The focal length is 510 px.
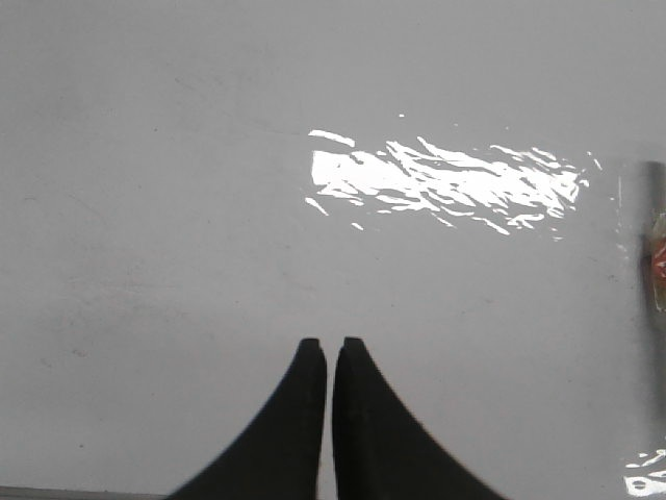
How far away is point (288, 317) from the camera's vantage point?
0.202 meters

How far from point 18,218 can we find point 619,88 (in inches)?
11.02

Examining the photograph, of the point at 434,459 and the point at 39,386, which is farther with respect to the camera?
the point at 39,386

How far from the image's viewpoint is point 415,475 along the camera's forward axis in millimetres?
66

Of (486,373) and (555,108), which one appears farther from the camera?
(555,108)

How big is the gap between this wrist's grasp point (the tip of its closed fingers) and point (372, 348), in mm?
87

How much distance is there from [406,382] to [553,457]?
0.061m

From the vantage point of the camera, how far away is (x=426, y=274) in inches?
8.39

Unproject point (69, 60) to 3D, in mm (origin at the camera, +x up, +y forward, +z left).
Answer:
(73, 226, 115)

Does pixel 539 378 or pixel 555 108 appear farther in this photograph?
pixel 555 108

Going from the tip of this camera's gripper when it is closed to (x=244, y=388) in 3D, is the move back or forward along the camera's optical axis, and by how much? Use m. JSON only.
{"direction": "forward", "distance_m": 0.075}

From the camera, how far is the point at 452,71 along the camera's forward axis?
0.249 meters

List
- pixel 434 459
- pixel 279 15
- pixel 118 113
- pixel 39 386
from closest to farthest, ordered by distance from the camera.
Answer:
pixel 434 459 → pixel 39 386 → pixel 118 113 → pixel 279 15

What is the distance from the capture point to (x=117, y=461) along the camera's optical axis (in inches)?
7.04

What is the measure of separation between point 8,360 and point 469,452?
0.561ft

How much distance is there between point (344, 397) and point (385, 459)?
0.79 inches

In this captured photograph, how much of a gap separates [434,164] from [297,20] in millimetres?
96

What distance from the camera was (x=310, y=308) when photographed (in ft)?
0.668

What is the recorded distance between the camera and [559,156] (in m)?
0.239

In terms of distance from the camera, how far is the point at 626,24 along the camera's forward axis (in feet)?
0.908

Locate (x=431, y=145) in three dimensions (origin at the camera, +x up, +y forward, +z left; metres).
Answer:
(0.038, 0.234, -0.045)

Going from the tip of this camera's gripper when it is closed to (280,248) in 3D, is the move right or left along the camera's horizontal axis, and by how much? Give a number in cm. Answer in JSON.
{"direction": "left", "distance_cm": 2.1}

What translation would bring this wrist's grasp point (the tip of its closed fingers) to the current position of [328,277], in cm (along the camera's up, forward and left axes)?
(1.3, 9.2, 0.2)

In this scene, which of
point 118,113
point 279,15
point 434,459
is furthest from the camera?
point 279,15

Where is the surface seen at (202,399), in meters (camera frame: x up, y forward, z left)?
(-0.062, 0.189, 0.048)

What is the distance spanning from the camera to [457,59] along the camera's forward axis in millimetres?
252

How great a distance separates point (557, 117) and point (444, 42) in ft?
0.214
